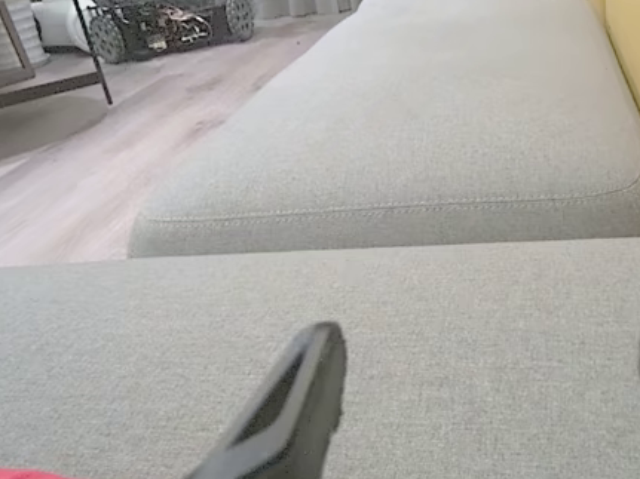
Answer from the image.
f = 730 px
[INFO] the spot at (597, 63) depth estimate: 997mm
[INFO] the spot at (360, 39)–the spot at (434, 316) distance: 921mm
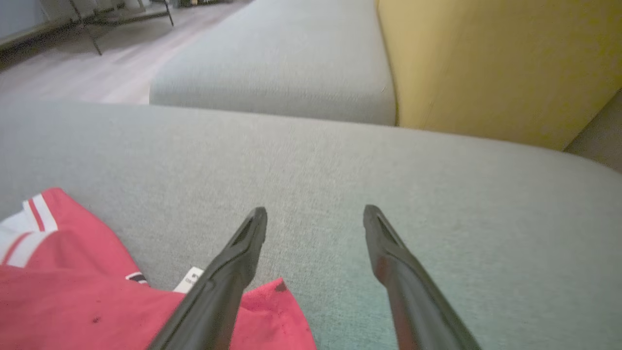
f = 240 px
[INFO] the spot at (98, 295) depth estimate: 142mm
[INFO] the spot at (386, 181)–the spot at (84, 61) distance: 2192mm
